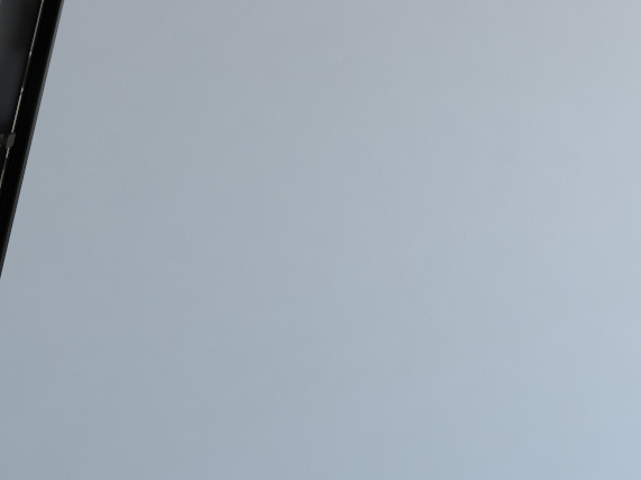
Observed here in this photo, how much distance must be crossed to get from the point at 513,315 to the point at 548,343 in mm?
84

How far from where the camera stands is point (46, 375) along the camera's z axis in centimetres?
147

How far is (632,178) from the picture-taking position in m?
1.63

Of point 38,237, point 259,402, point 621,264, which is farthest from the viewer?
point 621,264

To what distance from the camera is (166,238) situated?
1.48m

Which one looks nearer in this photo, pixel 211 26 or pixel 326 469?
pixel 211 26

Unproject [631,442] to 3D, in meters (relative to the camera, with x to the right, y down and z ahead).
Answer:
(0.54, 0.36, 1.70)

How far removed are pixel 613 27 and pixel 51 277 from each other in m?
0.94

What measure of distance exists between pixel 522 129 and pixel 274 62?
16.2 inches

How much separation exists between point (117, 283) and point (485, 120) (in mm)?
596

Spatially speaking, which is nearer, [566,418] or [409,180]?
[409,180]

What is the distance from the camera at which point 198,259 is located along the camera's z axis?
1494 millimetres

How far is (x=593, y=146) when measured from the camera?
1604 mm

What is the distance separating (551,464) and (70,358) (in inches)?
30.7

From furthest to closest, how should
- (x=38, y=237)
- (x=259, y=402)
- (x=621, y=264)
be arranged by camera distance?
(x=621, y=264)
(x=259, y=402)
(x=38, y=237)

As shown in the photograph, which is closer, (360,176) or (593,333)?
(360,176)

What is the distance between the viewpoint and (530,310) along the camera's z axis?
5.31ft

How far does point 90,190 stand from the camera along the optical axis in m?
1.45

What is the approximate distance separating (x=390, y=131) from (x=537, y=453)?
60 cm

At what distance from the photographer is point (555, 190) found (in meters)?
1.60

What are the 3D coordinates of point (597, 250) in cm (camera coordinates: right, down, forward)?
(46, 2, 163)

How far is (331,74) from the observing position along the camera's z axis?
58.9 inches

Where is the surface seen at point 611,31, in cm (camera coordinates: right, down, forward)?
(48, -35, 158)
